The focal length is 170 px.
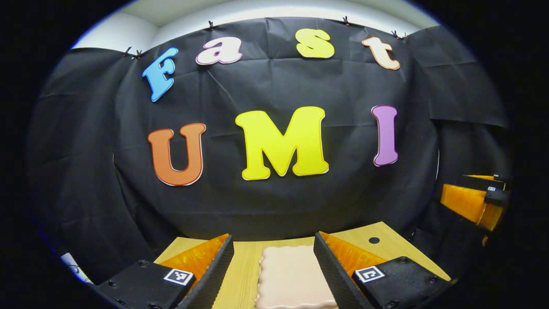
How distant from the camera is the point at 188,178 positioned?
59.7 centimetres

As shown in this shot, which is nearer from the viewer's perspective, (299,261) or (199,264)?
(199,264)

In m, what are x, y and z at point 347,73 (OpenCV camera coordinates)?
(0.312, -0.406, 0.578)

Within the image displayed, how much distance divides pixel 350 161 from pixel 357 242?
0.393 m

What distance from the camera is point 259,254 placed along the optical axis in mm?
525

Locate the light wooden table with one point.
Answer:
[240,307]

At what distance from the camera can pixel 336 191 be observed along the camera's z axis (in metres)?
0.596

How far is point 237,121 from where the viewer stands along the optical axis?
0.587 metres

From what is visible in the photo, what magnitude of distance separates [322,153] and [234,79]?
1.566 feet

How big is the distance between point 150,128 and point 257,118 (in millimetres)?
514

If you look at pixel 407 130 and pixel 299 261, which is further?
pixel 407 130

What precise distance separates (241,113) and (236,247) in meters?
0.621

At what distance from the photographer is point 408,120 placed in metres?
0.568

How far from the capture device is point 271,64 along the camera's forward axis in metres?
0.576

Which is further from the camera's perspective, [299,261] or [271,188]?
[271,188]

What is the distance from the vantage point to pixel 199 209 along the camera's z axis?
599 millimetres

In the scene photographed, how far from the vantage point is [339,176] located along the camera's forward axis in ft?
1.930

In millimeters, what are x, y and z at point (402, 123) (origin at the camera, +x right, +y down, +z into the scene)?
(587, -177, 572)

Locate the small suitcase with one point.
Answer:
(293, 283)
